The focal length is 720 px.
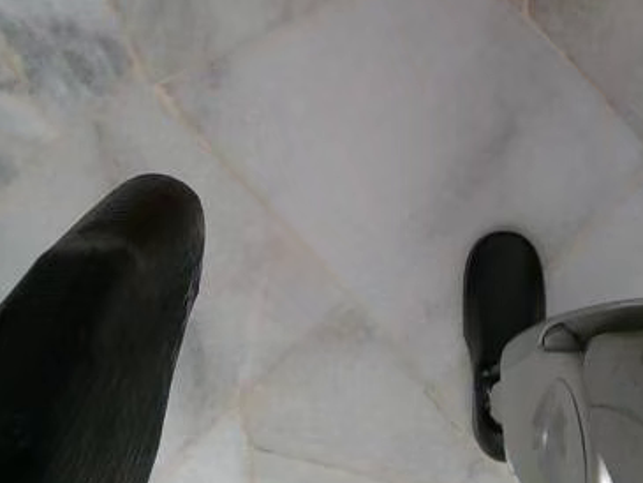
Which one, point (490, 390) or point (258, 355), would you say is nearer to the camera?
point (490, 390)

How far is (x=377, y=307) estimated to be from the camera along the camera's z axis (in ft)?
2.112

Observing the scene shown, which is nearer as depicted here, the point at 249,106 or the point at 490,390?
the point at 490,390

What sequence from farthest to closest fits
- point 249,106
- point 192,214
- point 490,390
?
point 249,106
point 490,390
point 192,214

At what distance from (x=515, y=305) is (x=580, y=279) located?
0.248 feet

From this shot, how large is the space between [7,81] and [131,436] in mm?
699

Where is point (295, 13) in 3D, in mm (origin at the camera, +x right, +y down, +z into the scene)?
(-24, -206, 640)

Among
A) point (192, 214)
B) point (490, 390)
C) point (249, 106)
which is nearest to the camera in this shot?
point (192, 214)

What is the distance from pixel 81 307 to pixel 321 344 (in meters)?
0.592

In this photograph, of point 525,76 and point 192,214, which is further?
point 525,76

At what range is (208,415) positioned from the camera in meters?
0.682

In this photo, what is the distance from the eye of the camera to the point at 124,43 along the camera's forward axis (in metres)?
0.672

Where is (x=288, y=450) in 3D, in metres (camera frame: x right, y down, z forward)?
(-0.029, 0.187, 0.670)

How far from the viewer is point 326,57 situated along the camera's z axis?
637 mm

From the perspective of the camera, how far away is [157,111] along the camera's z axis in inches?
26.37

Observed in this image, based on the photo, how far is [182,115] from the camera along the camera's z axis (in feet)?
2.184

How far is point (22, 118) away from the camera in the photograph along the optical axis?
27.44 inches

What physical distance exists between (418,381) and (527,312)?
0.121 metres

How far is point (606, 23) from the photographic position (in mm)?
594

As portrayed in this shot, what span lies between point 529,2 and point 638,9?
9.5cm

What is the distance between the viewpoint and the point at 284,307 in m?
0.660

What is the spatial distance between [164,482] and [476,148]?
41.7cm

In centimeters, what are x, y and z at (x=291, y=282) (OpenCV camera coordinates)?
(-2.6, 3.7, 65.7)
